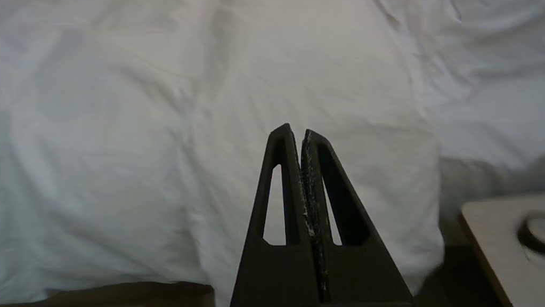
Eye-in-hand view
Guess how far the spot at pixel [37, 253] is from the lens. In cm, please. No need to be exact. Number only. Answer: 48
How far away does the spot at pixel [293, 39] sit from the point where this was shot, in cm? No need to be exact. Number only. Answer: 47
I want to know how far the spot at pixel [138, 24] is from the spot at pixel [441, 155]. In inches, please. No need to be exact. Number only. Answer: 22
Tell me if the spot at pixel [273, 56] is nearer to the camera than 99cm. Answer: Yep
